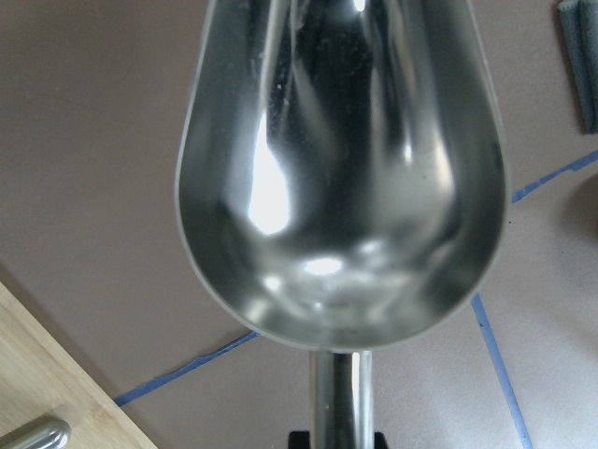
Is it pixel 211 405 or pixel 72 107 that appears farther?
pixel 211 405

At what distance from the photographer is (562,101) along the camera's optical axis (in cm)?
38.6

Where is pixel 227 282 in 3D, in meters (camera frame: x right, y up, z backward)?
(-0.020, -0.016, -0.117)

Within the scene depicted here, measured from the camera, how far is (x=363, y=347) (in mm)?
105

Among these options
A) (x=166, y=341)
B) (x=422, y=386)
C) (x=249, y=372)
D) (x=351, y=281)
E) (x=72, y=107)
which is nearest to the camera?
(x=351, y=281)

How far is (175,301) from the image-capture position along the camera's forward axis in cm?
36.7

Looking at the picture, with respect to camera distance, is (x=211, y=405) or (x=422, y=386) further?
(x=422, y=386)

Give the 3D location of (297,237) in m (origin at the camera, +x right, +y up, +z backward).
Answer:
(-0.001, -0.004, -0.121)

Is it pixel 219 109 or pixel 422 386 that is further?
pixel 422 386

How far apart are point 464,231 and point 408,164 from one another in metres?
0.026

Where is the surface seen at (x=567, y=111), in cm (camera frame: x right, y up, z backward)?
(24.2, 10.1, -39.0)

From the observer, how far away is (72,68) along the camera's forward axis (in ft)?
0.997

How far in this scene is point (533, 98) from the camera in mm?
380

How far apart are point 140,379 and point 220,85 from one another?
0.327 metres

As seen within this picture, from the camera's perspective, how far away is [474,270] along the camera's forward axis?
122 mm

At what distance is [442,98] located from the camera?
140mm

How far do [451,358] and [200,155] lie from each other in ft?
1.302

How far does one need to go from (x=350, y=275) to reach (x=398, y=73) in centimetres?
6.6

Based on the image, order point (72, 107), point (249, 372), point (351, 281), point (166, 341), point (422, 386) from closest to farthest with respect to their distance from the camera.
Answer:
point (351, 281)
point (72, 107)
point (166, 341)
point (249, 372)
point (422, 386)

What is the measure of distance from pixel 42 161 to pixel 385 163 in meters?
0.287

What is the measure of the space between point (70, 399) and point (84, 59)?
269 mm

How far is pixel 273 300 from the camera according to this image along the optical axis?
0.113 metres

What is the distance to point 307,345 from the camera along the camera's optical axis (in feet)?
0.355
